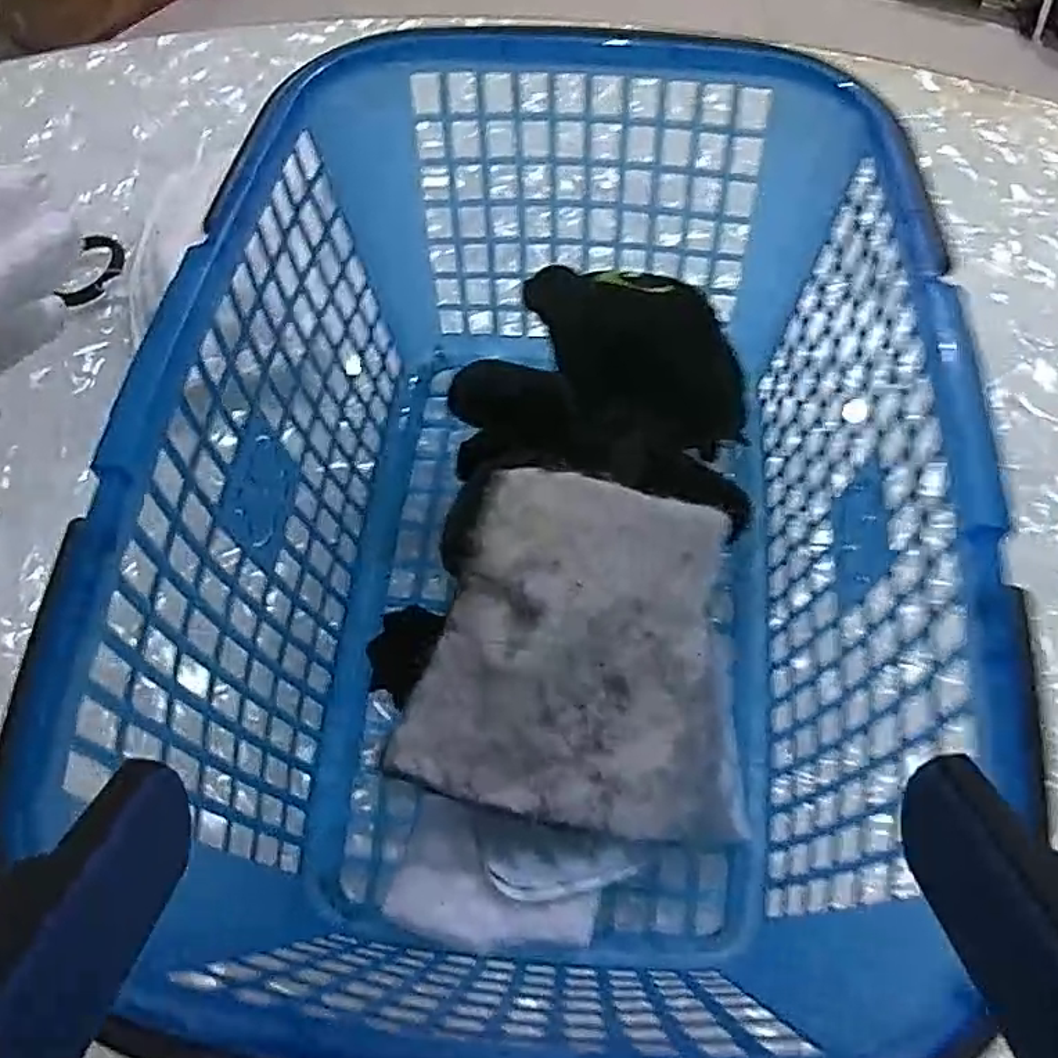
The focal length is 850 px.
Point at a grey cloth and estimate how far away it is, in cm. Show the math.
Location: (561, 702)
Opposite edges: (554, 824), (637, 492)
Apparent size = sqrt((637 - 554)^2 + (824 - 492)^2) = 342 px
Actual size: about 9.0 cm
Distance = focal length * actual size / apparent size = 850 * 9.0 / 342 = 22.4 cm
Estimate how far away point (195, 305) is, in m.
0.182
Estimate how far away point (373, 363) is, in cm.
29.5
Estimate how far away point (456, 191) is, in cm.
27.2
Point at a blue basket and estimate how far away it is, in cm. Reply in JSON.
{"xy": [508, 147], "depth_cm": 25.8}
